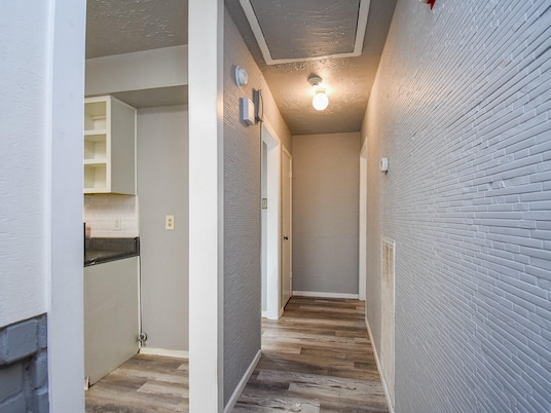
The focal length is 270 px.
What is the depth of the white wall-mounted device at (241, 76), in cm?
172.4
